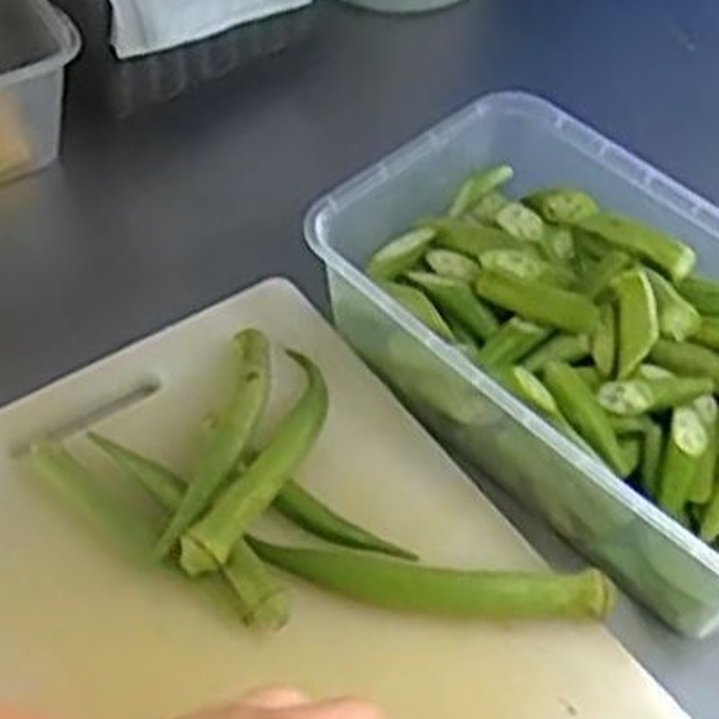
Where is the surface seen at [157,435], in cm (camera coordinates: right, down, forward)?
(-9.0, 3.4, 55.3)

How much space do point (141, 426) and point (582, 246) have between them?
0.746 ft

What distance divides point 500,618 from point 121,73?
353mm

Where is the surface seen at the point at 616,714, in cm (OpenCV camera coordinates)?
(9.8, 13.6, 48.9)

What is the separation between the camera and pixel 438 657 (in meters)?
0.492

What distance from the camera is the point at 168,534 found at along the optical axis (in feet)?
1.635

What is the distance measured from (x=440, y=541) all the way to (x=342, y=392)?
89 millimetres

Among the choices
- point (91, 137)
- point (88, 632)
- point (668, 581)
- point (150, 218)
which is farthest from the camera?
point (150, 218)

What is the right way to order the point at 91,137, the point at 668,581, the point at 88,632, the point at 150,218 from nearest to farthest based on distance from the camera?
1. the point at 88,632
2. the point at 668,581
3. the point at 91,137
4. the point at 150,218

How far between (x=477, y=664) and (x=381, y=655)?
0.038 m

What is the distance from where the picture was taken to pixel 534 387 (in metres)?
0.533

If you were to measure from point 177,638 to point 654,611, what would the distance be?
0.198 metres

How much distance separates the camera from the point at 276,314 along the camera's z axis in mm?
589

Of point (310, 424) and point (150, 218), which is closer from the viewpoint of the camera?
point (310, 424)

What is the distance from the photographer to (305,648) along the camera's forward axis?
1.598ft

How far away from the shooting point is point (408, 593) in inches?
19.86

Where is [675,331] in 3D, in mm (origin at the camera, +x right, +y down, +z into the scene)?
(137, -12, 555)

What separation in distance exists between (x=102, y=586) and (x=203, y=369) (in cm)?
12.2

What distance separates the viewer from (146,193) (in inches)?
28.28

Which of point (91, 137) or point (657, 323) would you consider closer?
point (657, 323)

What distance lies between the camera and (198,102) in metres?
0.706

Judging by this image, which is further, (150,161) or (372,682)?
(150,161)

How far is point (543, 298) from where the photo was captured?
56.8cm
